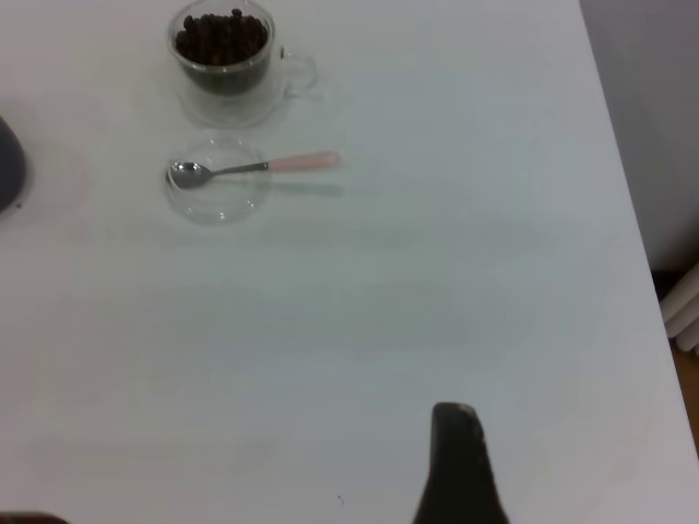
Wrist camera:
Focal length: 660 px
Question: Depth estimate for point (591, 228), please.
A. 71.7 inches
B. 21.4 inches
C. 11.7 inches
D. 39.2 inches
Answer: B

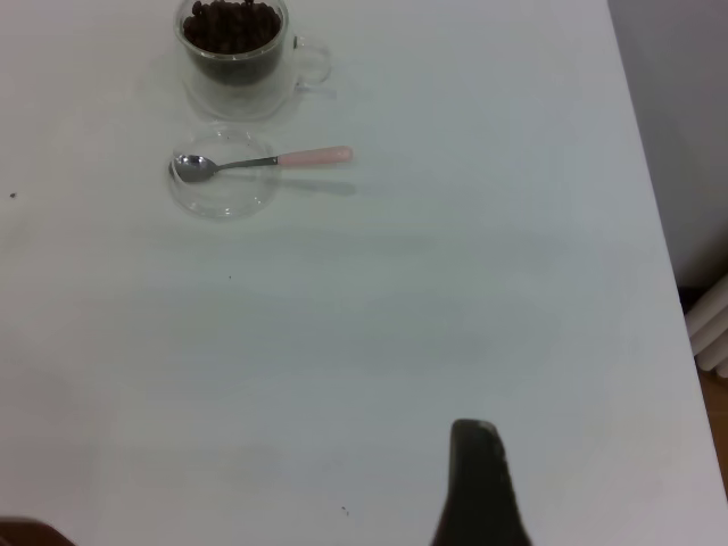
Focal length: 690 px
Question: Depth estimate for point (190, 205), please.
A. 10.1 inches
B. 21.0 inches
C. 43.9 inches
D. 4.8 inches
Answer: B

